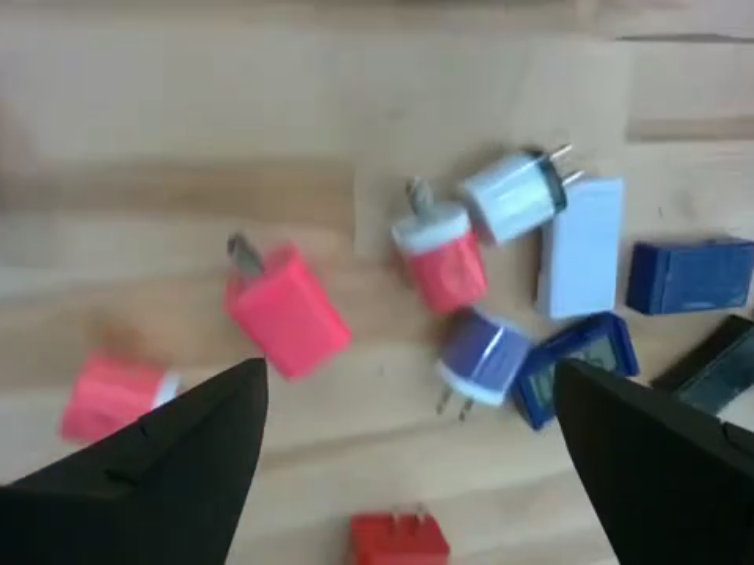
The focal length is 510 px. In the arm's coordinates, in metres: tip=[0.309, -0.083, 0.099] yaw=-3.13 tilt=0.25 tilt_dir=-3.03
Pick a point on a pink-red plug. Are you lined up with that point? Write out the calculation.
Pink-red plug: pixel (288, 308)
Where the gripper would land: (328, 250)
Gap right in the picture ≈ -0.021 m
Gap up in the picture ≈ -0.012 m
Picture right, in the arm's axes = (cos(yaw), sin(yaw)) = (cos(-3.13), sin(-3.13)) = (-1.000, -0.012)
Picture up, in the arm's axes = (-sin(yaw), cos(yaw)) = (0.012, -1.000)
Move = gap right · picture right + gap up · picture up = -0.021 · (-1.000, -0.012) + (-0.012) · (0.012, -1.000) = (0.021, 0.012) m
New position = tip + move = (0.309, -0.083) + (0.021, 0.012) = (0.330, -0.071) m
Distance to move = √(0.021² + 0.012²) = 0.024 m
Lined up (within 0.02 m)? 0.024 ≥ 0.02, so no
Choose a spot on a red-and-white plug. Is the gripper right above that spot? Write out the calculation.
Red-and-white plug: pixel (442, 266)
Where the gripper would land: (328, 250)
Gap right in the picture ≈ 0.039 m
Gap up in the picture ≈ -0.001 m
Picture right, in the arm's axes = (cos(yaw), sin(yaw)) = (cos(-3.13), sin(-3.13)) = (-1.000, -0.012)
Picture up, in the arm's axes = (-sin(yaw), cos(yaw)) = (0.012, -1.000)
Move = gap right · picture right + gap up · picture up = 0.039 · (-1.000, -0.012) + (-0.001) · (0.012, -1.000) = (-0.039, 0.001) m
New position = tip + move = (0.309, -0.083) + (-0.039, 0.001) = (0.270, -0.082) m
Distance to move = √((-0.039)² + 0.001²) = 0.039 m
Lined up (within 0.02 m)? 0.039 ≥ 0.02, so no
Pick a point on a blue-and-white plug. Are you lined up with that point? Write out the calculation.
Blue-and-white plug: pixel (483, 353)
Where the gripper would land: (328, 250)
Gap right in the picture ≈ 0.060 m
Gap up in the picture ≈ -0.042 m
Picture right, in the arm's axes = (cos(yaw), sin(yaw)) = (cos(-3.13), sin(-3.13)) = (-1.000, -0.012)
Picture up, in the arm's axes = (-sin(yaw), cos(yaw)) = (0.012, -1.000)
Move = gap right · picture right + gap up · picture up = 0.060 · (-1.000, -0.012) + (-0.042) · (0.012, -1.000) = (-0.061, 0.041) m
New position = tip + move = (0.309, -0.083) + (-0.061, 0.041) = (0.248, -0.042) m
Distance to move = √((-0.061)² + 0.041²) = 0.073 m
Lined up (within 0.02 m)? 0.073 ≥ 0.02, so no
